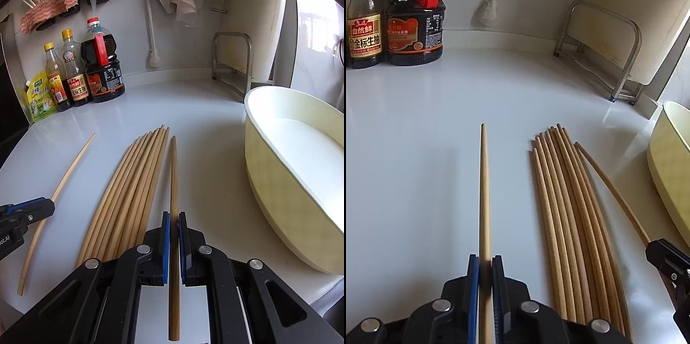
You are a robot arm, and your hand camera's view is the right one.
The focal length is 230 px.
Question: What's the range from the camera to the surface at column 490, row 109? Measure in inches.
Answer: Estimated at 10.8in.

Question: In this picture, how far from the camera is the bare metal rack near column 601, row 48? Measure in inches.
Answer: Its depth is about 15.9in.

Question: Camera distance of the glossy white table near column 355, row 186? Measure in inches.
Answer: I'd say 6.2in.

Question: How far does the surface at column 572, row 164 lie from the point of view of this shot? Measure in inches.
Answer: That's 9.0in.

